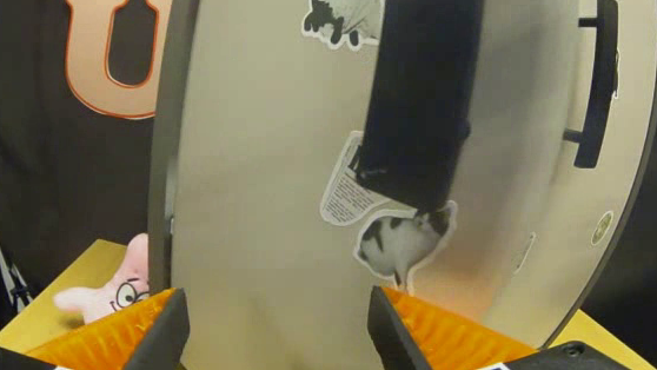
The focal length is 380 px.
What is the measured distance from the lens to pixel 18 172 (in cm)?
65.4

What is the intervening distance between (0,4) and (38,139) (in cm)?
36.7

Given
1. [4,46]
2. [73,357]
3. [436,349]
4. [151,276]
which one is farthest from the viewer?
[4,46]

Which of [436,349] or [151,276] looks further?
[151,276]

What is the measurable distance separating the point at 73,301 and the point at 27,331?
0.137 meters

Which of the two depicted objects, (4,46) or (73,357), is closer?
(73,357)

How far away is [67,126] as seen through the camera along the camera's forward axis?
0.665 m

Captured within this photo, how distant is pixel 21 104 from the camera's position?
0.607m

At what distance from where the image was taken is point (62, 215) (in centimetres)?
73.9

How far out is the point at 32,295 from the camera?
0.760m

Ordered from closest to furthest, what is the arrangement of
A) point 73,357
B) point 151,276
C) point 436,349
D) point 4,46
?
point 73,357, point 436,349, point 151,276, point 4,46

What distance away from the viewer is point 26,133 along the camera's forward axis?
63.6cm

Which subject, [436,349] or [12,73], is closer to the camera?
[436,349]

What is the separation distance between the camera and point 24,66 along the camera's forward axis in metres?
0.582

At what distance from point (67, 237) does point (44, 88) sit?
41.4 centimetres

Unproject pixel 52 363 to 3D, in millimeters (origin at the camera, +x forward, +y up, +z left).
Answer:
(75, -65, 74)

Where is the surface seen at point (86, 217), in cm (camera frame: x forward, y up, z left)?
(75.2, -11.4, 55.6)

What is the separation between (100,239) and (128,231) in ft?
0.290

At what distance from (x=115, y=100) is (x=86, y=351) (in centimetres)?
72.5

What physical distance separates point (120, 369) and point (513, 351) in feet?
0.378

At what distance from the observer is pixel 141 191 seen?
750mm

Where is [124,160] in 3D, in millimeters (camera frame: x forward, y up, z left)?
(717, 43, 432)

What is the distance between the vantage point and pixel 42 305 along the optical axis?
0.489 m
